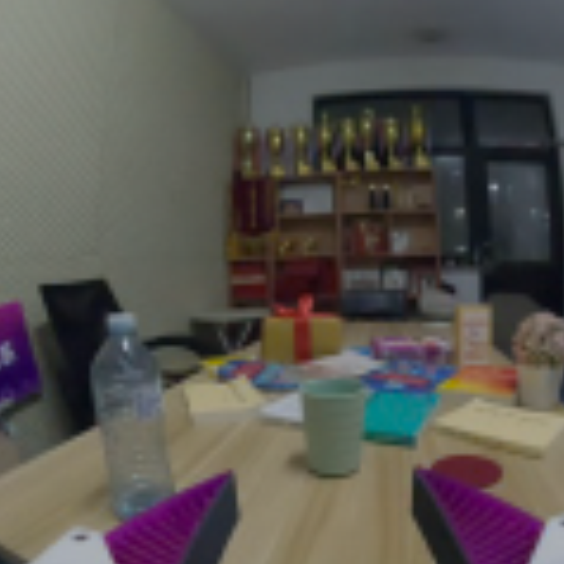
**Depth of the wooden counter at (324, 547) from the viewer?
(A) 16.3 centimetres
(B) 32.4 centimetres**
(B)

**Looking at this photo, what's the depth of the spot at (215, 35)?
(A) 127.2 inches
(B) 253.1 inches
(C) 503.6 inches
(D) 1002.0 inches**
(A)

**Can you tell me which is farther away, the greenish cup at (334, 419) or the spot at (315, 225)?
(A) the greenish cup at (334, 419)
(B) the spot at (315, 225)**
(B)

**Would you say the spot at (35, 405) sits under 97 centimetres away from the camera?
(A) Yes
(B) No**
(B)

